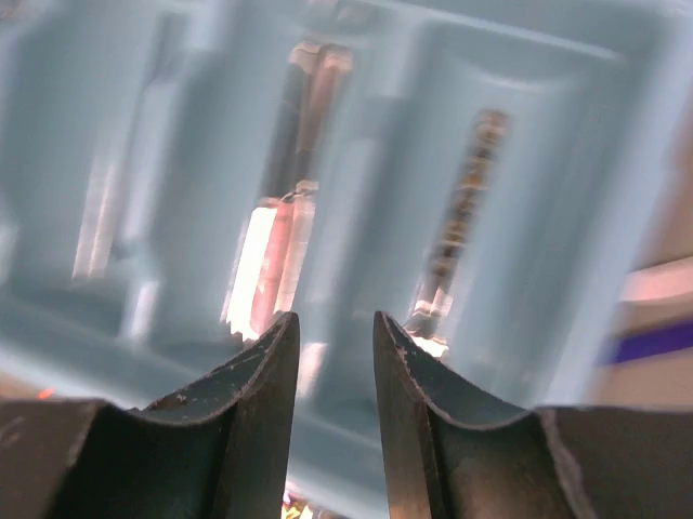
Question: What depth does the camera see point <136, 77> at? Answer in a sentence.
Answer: The scene depth at point <136, 77> is 31.8 centimeters.

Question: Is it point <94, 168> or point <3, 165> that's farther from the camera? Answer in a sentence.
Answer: Comparing point <3, 165> and point <94, 168>, the more distant object is point <94, 168>.

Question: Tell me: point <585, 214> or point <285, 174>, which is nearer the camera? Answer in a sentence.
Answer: Of point <585, 214> and point <285, 174>, the one in front from the camera's view is point <585, 214>.

